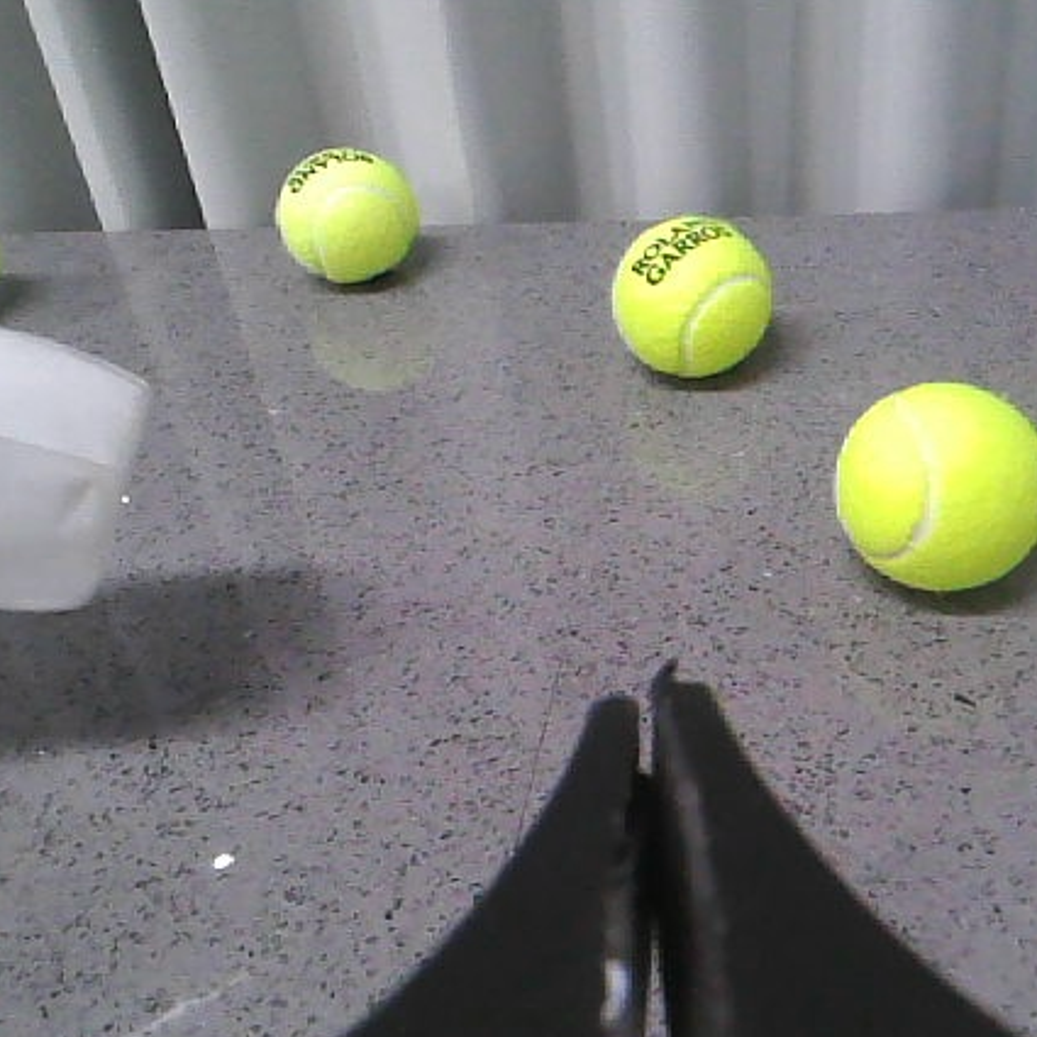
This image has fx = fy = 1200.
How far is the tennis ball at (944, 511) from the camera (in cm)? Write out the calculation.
Real size ≈ 6.4 cm
Edge pixels: (944, 384), (944, 589)
Size in pixels = 589 - 384 = 205 px
Depth = focal length * real size / size in pixels = 1200 * 6.4 / 205 = 37.5 cm
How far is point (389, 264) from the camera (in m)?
0.619
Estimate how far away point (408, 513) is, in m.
0.453
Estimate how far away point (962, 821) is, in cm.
31.8
